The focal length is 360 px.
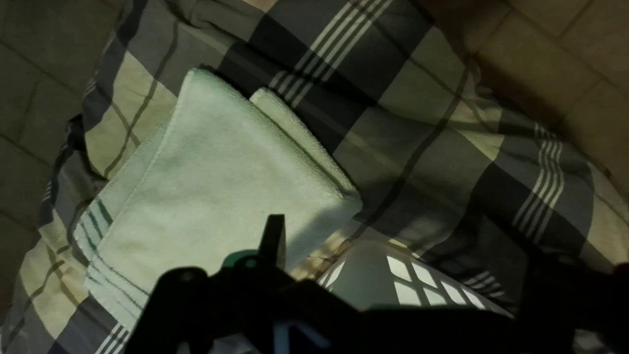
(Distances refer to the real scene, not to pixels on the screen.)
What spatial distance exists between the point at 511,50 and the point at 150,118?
0.99 metres

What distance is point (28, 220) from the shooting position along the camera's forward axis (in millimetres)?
1460

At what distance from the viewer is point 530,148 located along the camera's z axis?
46.6cm

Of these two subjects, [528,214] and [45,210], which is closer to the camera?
[528,214]

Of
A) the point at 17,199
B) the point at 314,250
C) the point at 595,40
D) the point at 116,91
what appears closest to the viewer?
the point at 314,250

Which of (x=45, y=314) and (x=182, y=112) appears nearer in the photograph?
(x=182, y=112)

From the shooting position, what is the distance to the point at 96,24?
1.15m

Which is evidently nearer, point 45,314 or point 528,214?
point 528,214

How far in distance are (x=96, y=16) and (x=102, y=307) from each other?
1.00 metres

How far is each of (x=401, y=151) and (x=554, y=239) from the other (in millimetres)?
217

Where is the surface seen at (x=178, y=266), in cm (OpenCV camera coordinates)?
(-17.7, 11.0, 45.9)

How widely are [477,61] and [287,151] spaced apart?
88.0 cm

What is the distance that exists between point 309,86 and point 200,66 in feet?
0.42

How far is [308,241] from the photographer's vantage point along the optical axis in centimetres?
39.8

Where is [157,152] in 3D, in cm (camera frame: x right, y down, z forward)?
(-18.8, -3.2, 42.6)

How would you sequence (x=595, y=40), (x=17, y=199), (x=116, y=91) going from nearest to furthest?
(x=116, y=91)
(x=595, y=40)
(x=17, y=199)

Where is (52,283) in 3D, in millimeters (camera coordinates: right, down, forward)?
(-406, 160, 554)

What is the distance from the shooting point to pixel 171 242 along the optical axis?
44.0 centimetres

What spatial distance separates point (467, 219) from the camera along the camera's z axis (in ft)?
1.35

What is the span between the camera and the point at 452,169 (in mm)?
413

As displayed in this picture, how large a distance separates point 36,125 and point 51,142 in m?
0.07

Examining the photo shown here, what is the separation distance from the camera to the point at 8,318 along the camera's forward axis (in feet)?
2.07

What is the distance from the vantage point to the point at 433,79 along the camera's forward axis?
0.45 m
